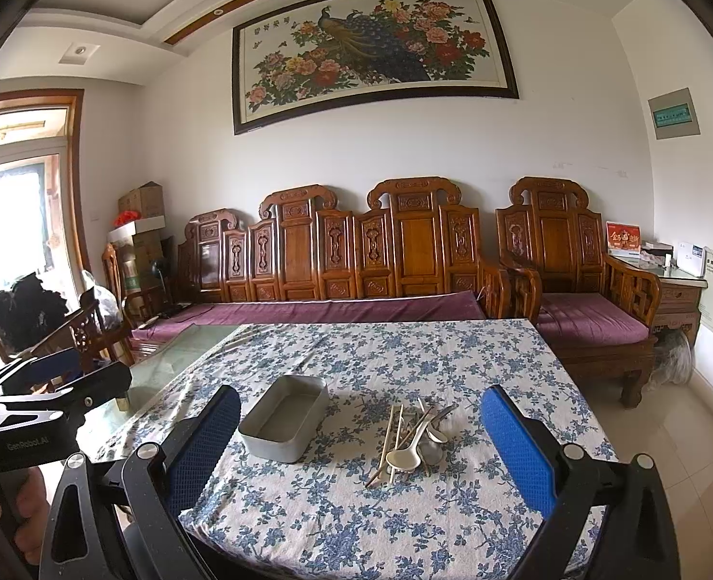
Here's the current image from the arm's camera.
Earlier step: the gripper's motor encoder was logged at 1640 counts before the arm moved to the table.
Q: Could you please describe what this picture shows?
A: It shows a living room with carved wooden seating beneath a large framed peacock-and-flowers picture, and in front a table with a floral cloth holding a grey container and some utensils, with gripper jaws at the edges of the view.
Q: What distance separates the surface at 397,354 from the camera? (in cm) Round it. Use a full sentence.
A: The distance from the camera to the surface at 397,354 comes out to 77 centimetres.
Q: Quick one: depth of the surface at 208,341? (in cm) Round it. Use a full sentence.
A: The range from the camera to the surface at 208,341 is 98 centimetres.
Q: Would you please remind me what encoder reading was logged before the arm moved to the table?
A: 1640 counts
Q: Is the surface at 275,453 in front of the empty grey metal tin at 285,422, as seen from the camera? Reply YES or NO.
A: YES.
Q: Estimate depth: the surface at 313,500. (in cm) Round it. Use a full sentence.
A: In this image, the depth of the surface at 313,500 is roughly 36 centimetres.
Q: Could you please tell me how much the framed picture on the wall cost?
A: I'm sorry, but the photo can't tell me its price.
